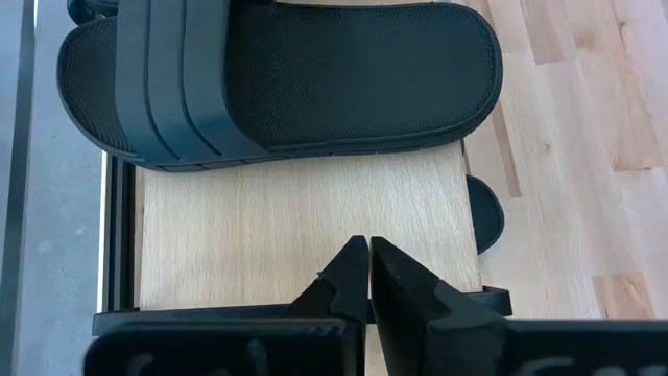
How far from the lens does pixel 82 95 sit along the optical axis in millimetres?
184

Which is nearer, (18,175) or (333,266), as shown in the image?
(333,266)

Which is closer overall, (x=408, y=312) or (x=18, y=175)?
(x=408, y=312)

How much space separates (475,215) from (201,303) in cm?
23.6

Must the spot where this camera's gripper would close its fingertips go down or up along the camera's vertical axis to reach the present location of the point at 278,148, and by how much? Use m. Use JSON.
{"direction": "up", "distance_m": 0.042}

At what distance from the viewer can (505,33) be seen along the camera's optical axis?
1.191 feet

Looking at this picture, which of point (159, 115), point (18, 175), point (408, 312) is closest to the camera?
point (408, 312)

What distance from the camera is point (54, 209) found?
1428 mm

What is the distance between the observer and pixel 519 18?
1.195 ft

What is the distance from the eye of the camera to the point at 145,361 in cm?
3.6

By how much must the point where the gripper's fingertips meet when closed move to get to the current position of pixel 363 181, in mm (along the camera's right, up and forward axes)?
(6, 25, 92)

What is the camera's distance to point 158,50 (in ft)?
0.539

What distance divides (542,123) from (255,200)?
0.985 feet

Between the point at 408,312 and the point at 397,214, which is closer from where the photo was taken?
the point at 408,312

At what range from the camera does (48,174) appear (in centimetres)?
146.4

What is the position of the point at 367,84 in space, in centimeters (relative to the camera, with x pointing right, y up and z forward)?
(1.7, 5.9, 18.7)

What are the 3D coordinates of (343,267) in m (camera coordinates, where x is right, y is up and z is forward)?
(0.002, -0.018, 0.080)

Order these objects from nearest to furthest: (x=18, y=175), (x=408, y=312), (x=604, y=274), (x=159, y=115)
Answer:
(x=408, y=312) → (x=159, y=115) → (x=604, y=274) → (x=18, y=175)

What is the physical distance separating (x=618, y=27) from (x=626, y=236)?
21.7 cm

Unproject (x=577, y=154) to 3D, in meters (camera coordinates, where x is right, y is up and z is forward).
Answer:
(0.238, 0.036, 0.331)

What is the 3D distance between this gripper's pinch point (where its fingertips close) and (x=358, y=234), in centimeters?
8.6

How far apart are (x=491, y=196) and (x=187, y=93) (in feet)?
0.864

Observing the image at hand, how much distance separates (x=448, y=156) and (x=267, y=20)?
5.20 inches

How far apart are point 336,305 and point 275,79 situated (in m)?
0.157

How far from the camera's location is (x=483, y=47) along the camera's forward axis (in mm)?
180

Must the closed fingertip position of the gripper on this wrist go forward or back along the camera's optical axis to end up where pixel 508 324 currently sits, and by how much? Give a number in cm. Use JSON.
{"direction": "back", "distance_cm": 7.4}

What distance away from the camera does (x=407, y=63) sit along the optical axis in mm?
186
